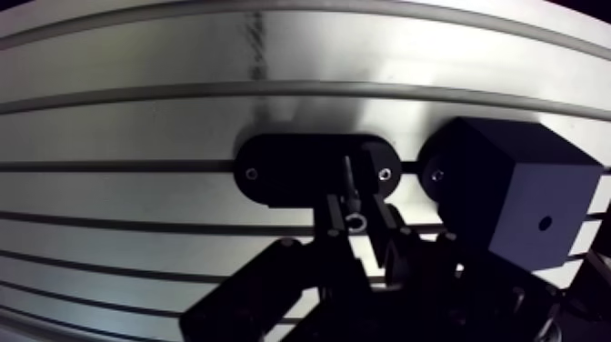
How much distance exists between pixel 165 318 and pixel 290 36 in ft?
0.871

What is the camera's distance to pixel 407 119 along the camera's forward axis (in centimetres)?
20.7

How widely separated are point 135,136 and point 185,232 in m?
0.080

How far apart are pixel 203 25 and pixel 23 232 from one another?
0.834 feet

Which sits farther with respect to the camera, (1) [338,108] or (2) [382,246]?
(1) [338,108]

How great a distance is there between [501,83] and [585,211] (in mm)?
99

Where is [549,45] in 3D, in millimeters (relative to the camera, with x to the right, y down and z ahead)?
(176, -89, 178)

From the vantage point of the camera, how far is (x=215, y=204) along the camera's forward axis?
234mm

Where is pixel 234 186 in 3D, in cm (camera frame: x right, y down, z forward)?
(-3.8, 0.8, 22.7)

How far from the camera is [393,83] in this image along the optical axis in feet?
0.644

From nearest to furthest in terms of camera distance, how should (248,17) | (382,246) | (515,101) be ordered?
1. (382,246)
2. (248,17)
3. (515,101)

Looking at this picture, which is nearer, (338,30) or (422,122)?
(338,30)

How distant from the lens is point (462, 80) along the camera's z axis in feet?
0.634

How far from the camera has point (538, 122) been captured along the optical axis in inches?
8.03

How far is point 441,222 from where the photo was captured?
0.240 m

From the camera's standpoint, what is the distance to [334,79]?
0.641ft

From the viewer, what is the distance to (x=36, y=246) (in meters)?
0.258

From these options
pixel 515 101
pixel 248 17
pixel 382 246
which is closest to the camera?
pixel 382 246

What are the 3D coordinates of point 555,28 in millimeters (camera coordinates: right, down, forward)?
(180, -100, 172)

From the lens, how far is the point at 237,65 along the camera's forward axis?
0.629 feet

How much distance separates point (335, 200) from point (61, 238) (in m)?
0.242

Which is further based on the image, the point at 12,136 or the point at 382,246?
the point at 12,136

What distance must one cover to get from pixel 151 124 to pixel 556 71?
0.280 m
